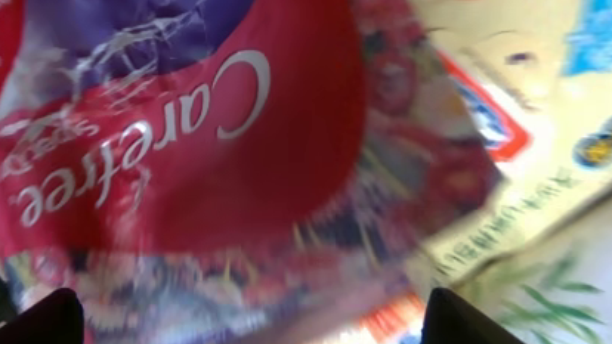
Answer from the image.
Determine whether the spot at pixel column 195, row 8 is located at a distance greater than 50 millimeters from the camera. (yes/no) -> yes
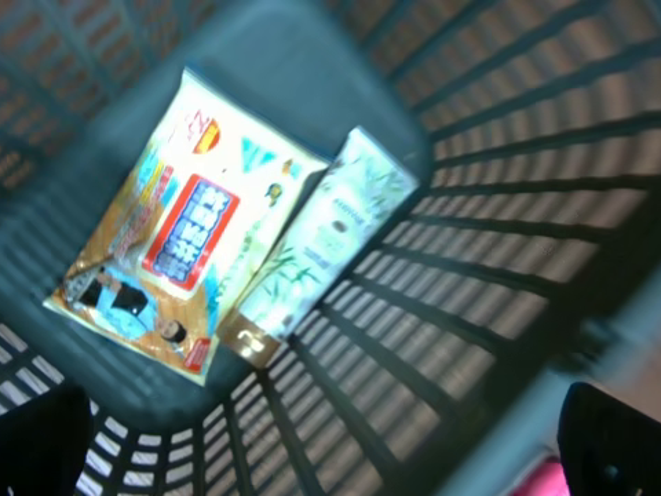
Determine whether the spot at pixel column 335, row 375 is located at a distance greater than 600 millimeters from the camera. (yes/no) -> no
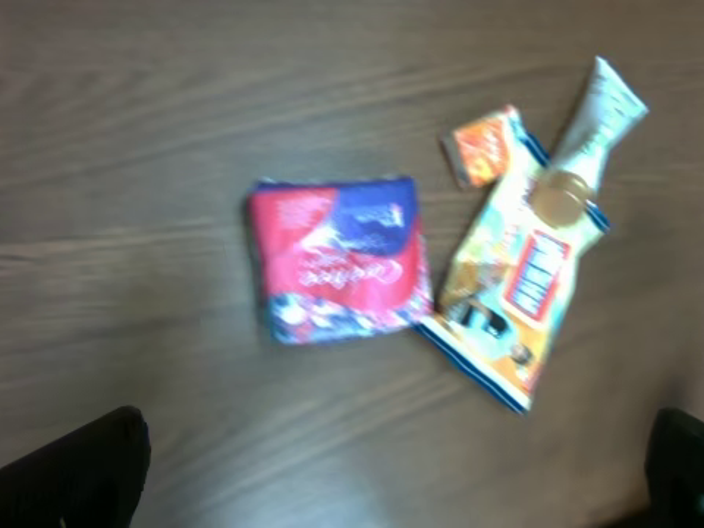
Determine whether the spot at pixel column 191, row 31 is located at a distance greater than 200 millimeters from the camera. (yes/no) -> yes
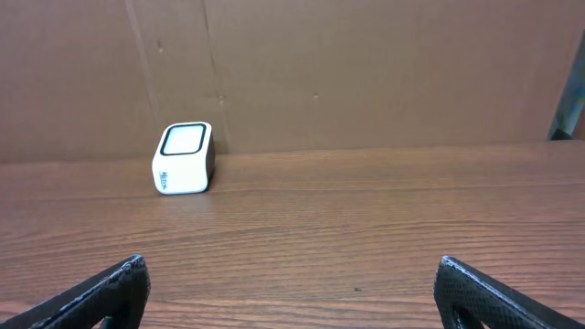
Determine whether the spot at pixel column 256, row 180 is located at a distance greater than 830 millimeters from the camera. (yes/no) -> no
